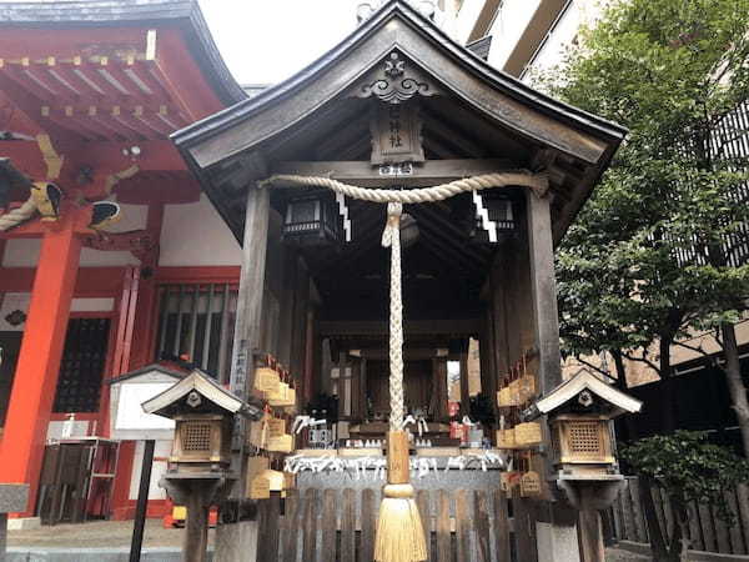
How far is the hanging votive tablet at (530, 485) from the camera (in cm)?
420.7
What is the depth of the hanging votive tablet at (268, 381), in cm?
430.5
